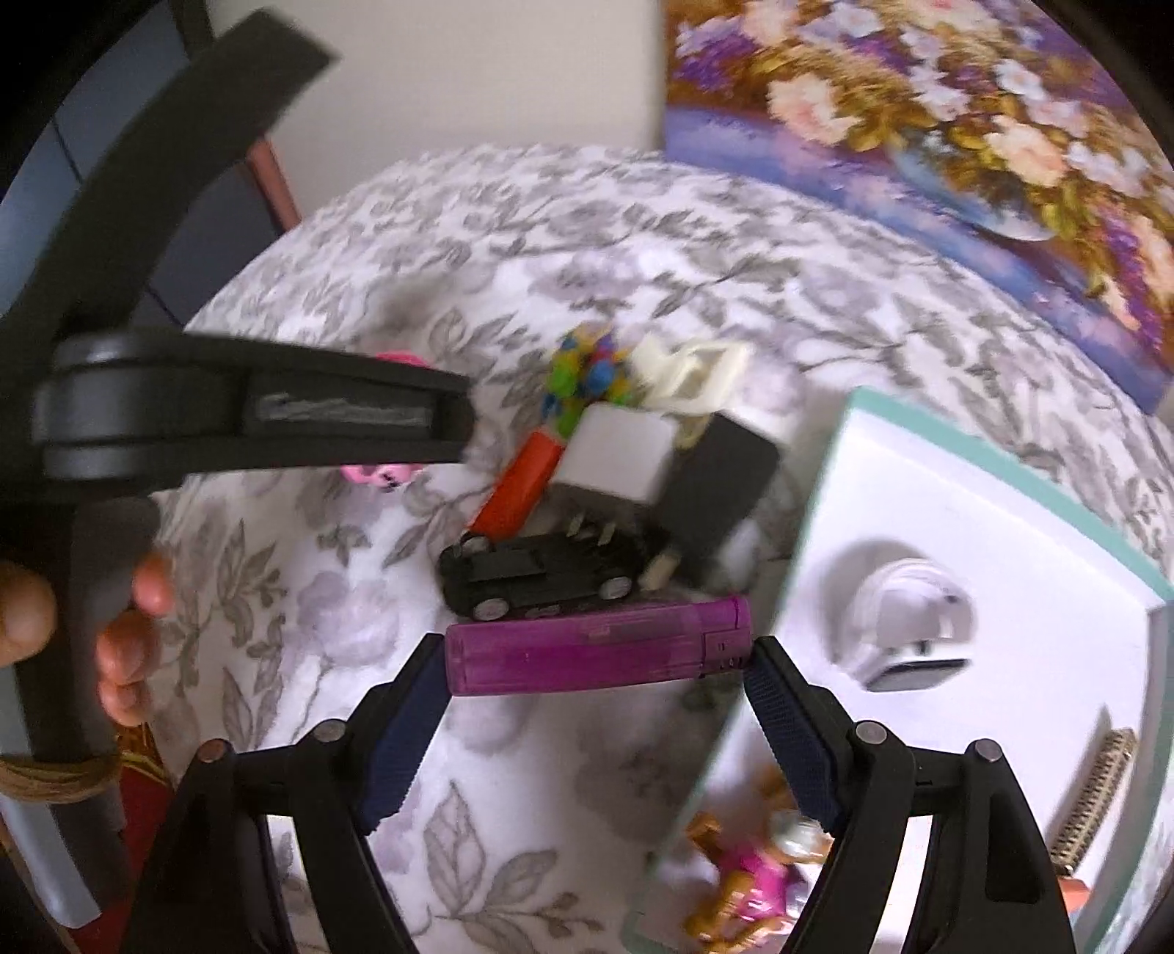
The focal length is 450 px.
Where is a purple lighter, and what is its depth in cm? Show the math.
Location: (654, 641)
Endpoints: (595, 613), (603, 687)
Size in pixels = sqrt((603 - 595)**2 + (687 - 613)**2) = 74 px
Actual size ~ 1.9 cm
Distance = focal length * actual size / size in pixels = 450 * 1.9 / 74 = 11.6 cm
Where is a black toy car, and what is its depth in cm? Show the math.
Location: (552, 574)
Endpoints: (442, 580), (643, 565)
Size in pixels = sqrt((643 - 442)**2 + (580 - 565)**2) = 202 px
Actual size ~ 7.0 cm
Distance = focal length * actual size / size in pixels = 450 * 7.0 / 202 = 15.6 cm
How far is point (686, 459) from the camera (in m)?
0.151
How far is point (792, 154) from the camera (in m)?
0.287
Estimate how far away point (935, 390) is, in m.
0.196
